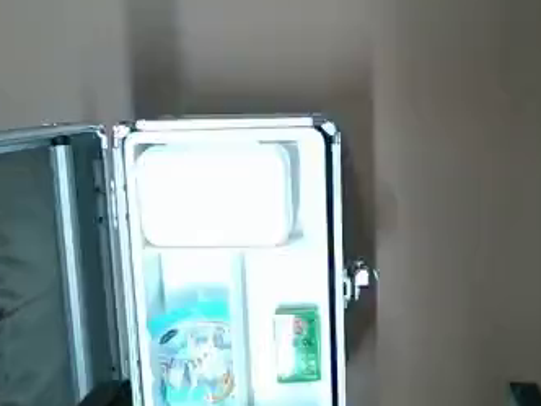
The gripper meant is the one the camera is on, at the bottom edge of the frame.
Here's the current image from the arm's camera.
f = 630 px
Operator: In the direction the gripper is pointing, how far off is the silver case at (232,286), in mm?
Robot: Roughly 332 mm.
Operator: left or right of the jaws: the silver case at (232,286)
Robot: Confirmed: left.
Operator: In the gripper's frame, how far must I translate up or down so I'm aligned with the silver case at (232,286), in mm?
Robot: Move the gripper 70 mm down.
